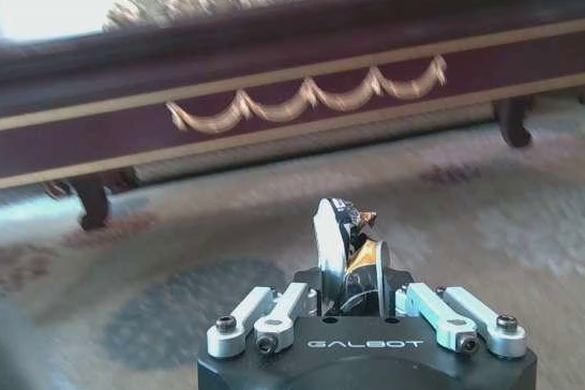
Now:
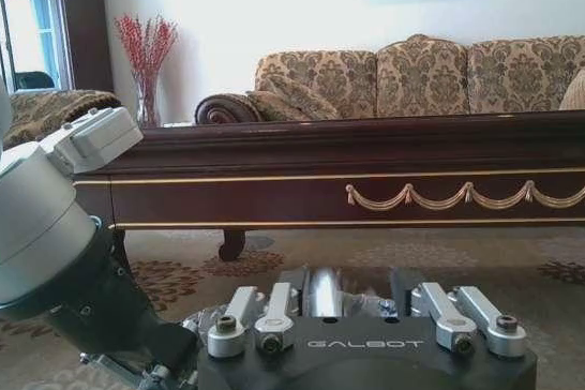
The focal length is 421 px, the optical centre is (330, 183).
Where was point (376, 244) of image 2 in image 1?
[261, 183]
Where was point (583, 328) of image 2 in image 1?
[458, 222]
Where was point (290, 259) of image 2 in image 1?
[167, 216]
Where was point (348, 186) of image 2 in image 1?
[172, 106]
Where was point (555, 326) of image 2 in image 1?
[433, 225]
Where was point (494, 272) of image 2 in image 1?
[377, 187]
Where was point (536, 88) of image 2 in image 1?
hidden
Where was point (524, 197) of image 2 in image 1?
[374, 92]
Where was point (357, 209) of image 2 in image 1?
[192, 134]
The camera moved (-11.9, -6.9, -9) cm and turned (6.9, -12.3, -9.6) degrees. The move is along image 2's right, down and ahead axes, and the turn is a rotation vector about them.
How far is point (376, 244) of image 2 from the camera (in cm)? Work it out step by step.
In image 1: (261, 183)
Lens distortion: small
Without the rotation = (261, 183) rotated by (-6.9, 12.3, 9.6) degrees = (348, 230)
Shift in x = 348 - 376 = -28 px
Pixels from centre = 348 - 330 = 18 px
Depth = (focal length * move right - pixels from centre * move ahead) / shift = (421 * (-11.9) - 18 * (-9)) / (-28) = (-5009.9 - (-162)) / (-28) = -4847.9 / (-28) = 173.1 cm
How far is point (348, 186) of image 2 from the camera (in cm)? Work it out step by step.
In image 1: (172, 106)
Lens distortion: small
Without the rotation = (172, 106) rotated by (-6.9, 12.3, 9.6) degrees = (280, 144)
Shift in x = 280 - 348 = -68 px
Pixels from centre = 280 - 330 = -50 px
Depth = (focal length * move right - pixels from centre * move ahead) / shift = (421 * (-11.9) - (-50) * (-9)) / (-68) = (-5009.9 - 450) / (-68) = -5459.9 / (-68) = 80.3 cm
